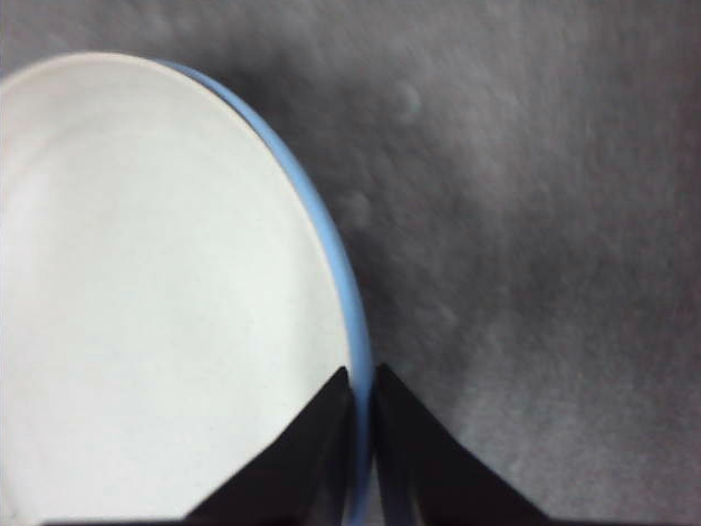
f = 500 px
For my depth test, please say which of the point at (79,280) and the point at (685,340) is the farther object. -> point at (79,280)
Verify: the point at (290,89) has smaller depth from the camera than the white plate seen at (152,297). -> No.
Give me the depth of the point at (192,467). [meters] Just the number. -> 0.160
Calculate the distance from the white plate seen at (152,297) to the point at (290,89). [meters] Just the number. -> 0.101
Give an estimate of the distance between the point at (79,280) and the point at (300,305). [meters] Just the number. -> 0.098
Okay, how far behind the point at (300,305) does the point at (59,34) sit, in meters? Just the number. -> 0.123
what is distance of the point at (555,515) to the camera
[meters] Just the number. -> 0.154
Could you tell me how far apart the point at (555,515) and the point at (59,34) really are, in meters? Just the number. -> 0.306
